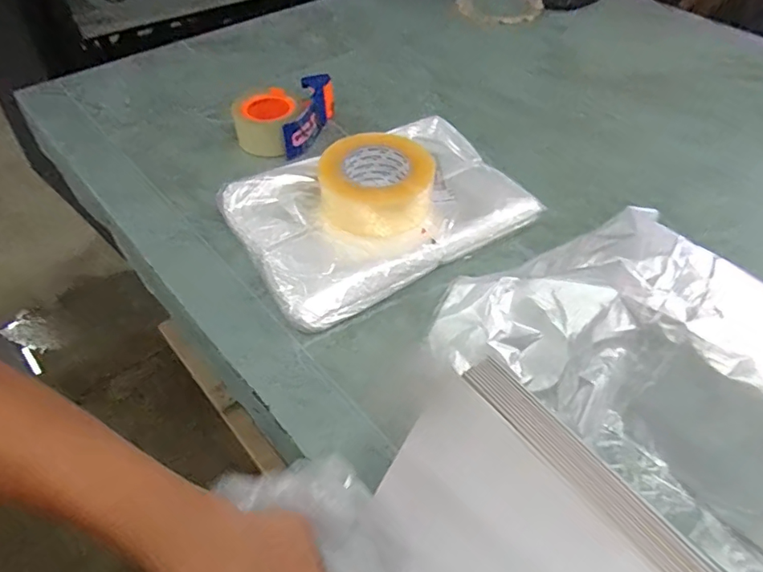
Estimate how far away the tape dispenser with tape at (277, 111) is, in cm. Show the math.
Edge pixels: (231, 113), (334, 113)
True size ~ 15.3 cm
Size in pixels = 334 - 231 = 103 px
Focal length ~ 500 px
Depth = focal length * true size / size in pixels = 500 * 15.3 / 103 = 74.3 cm
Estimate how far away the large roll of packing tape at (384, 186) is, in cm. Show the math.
Edge pixels: (317, 175), (435, 175)
True size ~ 14.0 cm
Size in pixels = 435 - 317 = 118 px
Depth = focal length * true size / size in pixels = 500 * 14.0 / 118 = 59.3 cm
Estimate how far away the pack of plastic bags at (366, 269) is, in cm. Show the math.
Edge pixels: (276, 303), (511, 179)
True size ~ 32.6 cm
Size in pixels = sqrt((511 - 276)**2 + (303 - 179)**2) = 266 px
Depth = focal length * true size / size in pixels = 500 * 32.6 / 266 = 61.3 cm
